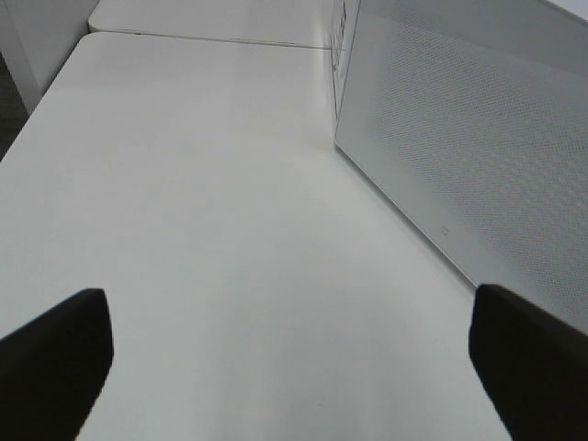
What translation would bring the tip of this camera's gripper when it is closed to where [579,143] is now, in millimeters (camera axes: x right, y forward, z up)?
(178, 163, 67)

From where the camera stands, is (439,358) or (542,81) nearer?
(542,81)

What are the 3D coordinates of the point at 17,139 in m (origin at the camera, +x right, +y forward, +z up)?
(-0.300, 0.502, 0.067)

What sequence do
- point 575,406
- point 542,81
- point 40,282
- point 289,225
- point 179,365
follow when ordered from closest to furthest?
point 575,406 → point 542,81 → point 179,365 → point 40,282 → point 289,225

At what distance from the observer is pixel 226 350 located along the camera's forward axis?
0.347 metres

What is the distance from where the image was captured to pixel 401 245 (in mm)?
432

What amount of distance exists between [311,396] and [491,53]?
271 mm

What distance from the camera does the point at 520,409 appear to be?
10.0 cm

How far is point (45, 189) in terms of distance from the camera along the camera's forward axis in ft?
1.482

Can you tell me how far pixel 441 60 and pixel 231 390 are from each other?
0.294 meters

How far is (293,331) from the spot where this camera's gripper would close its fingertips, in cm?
25.2

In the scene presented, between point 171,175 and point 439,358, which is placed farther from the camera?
point 171,175

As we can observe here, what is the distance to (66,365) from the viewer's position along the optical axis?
0.098 metres

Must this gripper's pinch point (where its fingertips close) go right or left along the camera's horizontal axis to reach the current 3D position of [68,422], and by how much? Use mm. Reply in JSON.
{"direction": "left", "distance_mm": 48}

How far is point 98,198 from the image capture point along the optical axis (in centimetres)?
44.8

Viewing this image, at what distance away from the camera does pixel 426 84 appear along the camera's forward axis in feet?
1.239

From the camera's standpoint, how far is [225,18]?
0.735 metres

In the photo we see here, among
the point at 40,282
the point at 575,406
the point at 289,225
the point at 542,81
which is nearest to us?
the point at 575,406

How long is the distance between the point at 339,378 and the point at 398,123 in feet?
0.760

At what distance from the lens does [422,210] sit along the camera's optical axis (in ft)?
1.454

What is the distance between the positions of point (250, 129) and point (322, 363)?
29.7cm

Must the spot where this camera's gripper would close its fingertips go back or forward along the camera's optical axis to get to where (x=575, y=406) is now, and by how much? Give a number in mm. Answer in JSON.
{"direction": "back", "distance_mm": 39}

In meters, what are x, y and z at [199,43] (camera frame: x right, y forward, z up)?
(-0.136, 0.672, 0.232)

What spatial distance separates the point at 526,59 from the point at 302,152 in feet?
0.874

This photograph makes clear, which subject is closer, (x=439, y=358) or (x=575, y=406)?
(x=575, y=406)

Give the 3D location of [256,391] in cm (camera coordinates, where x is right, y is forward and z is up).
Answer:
(-2.5, 32.7, -13.7)

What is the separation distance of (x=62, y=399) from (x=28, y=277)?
332 mm
